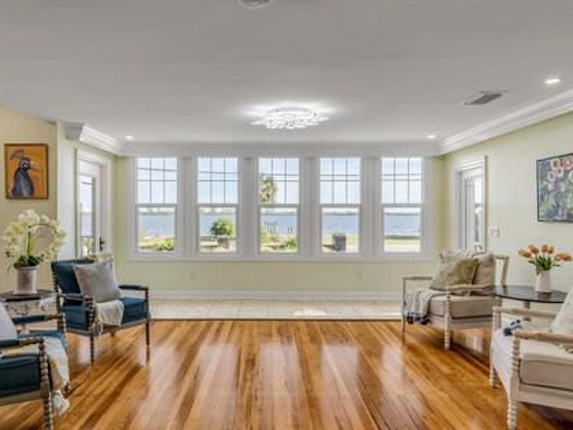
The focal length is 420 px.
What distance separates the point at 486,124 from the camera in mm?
5238

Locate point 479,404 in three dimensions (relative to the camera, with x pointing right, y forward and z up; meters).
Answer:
(1.38, 3.07, -1.36)

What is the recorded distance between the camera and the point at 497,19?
2413 millimetres

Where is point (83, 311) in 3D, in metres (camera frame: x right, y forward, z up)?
(-1.88, 3.79, -0.90)

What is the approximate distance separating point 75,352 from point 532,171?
16.8 feet

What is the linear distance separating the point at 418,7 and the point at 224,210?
5019 millimetres

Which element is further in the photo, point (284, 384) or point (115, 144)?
point (115, 144)

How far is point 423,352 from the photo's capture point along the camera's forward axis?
13.8ft

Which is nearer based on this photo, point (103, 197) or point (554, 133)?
point (554, 133)

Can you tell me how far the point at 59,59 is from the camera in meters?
2.90

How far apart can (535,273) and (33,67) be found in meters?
5.09

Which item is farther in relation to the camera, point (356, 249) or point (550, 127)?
point (356, 249)

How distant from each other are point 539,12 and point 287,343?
348 cm

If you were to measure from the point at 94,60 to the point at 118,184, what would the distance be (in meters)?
4.03

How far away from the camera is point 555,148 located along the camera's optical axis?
14.1ft

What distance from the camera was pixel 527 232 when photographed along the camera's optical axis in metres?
4.73

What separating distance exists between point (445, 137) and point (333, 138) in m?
1.62

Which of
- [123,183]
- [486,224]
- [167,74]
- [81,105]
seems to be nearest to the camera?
[167,74]

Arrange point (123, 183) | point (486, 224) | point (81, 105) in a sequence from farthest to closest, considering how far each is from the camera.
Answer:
1. point (123, 183)
2. point (486, 224)
3. point (81, 105)

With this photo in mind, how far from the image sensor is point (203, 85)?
3546mm

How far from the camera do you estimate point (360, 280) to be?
22.4 ft

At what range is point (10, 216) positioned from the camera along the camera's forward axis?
4.64 metres

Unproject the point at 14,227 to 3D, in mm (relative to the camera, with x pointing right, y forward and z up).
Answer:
(-2416, 3605, -110)
